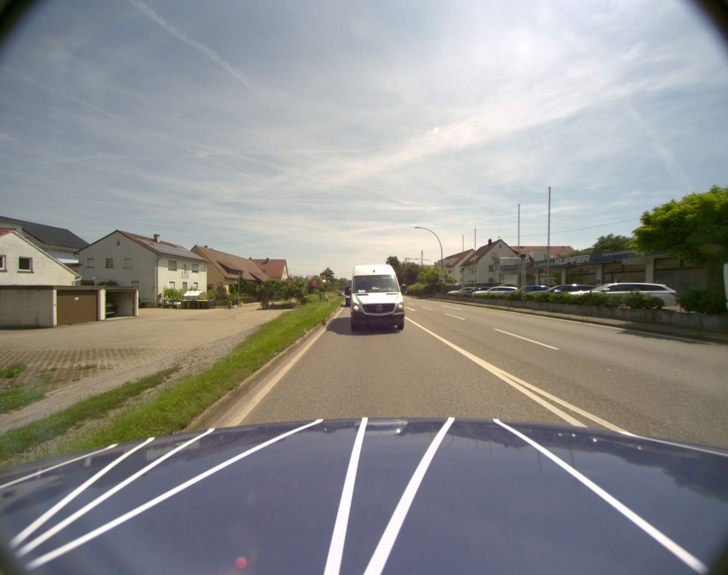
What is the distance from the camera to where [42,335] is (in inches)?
535

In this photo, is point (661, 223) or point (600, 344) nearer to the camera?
point (600, 344)

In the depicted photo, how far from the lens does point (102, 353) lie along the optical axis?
8788 millimetres

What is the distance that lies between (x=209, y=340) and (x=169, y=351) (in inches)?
82.4

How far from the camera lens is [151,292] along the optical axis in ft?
101

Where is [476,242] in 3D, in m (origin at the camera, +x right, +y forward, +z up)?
(10.85, 24.96, 4.70)

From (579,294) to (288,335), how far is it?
1598 centimetres

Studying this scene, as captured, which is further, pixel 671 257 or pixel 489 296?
pixel 489 296

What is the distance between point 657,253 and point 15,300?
31740 mm

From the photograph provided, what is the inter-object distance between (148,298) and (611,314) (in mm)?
41523

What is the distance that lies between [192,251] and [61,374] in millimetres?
47613

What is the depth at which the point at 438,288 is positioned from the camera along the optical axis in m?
38.2

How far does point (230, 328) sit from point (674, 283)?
30.8 meters

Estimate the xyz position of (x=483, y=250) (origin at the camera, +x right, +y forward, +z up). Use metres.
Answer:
(27.20, 59.06, 9.24)

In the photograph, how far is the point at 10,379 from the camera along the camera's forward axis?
6013 millimetres

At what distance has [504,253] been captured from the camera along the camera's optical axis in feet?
177

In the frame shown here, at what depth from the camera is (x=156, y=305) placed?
102 ft

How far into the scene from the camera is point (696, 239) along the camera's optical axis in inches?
301

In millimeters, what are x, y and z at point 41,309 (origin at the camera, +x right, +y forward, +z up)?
(-19503, 15376, -1158)

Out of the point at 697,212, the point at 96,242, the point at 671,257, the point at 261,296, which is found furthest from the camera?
the point at 261,296

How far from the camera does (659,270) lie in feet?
64.1

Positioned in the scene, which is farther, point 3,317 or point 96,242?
point 96,242

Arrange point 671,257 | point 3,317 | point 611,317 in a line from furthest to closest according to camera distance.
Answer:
point 3,317 > point 611,317 > point 671,257
